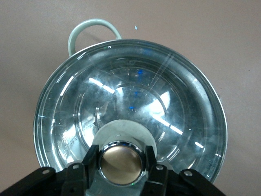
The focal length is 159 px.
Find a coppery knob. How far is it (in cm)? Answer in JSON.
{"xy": [121, 163], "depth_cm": 13.9}
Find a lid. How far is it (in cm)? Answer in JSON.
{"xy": [134, 94], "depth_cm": 29.3}
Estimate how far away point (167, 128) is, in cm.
28.9
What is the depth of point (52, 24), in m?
0.317
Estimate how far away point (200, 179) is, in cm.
10.2
